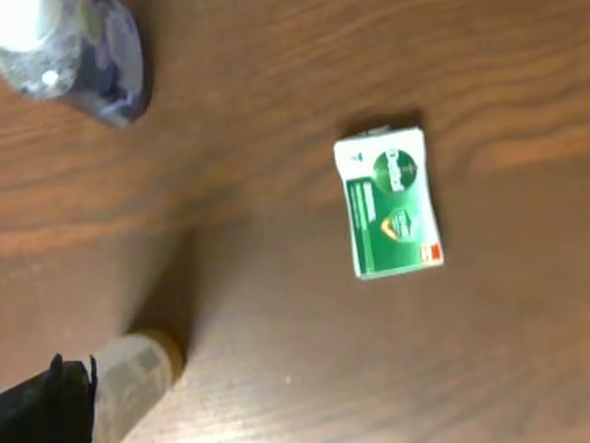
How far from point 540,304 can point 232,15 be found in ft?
0.927

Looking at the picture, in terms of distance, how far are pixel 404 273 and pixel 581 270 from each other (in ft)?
0.387

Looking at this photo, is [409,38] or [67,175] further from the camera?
[67,175]

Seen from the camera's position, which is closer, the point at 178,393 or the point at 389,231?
the point at 389,231

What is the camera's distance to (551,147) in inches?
13.23

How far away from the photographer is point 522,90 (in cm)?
33.8

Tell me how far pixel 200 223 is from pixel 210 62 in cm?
10.8

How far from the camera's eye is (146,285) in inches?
14.58

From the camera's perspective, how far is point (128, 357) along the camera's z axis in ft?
1.027

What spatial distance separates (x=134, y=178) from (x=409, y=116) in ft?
0.620

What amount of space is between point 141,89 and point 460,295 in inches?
9.66

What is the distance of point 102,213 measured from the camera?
37.3 cm

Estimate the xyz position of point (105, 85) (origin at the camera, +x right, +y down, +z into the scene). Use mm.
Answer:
(-103, -74, 301)

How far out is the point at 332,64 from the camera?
352 mm

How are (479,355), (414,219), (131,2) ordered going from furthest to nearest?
1. (131,2)
2. (479,355)
3. (414,219)

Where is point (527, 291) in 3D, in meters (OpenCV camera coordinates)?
(0.155, 0.047, 0.340)

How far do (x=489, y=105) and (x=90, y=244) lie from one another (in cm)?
28.4

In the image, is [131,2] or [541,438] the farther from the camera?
[131,2]

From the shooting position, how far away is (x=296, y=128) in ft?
1.168

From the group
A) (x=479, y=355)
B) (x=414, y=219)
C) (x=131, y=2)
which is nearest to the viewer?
(x=414, y=219)

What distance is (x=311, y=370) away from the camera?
358 mm

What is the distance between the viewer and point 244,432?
36.5 cm

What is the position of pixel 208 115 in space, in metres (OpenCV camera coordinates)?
(-0.057, -0.071, 0.363)
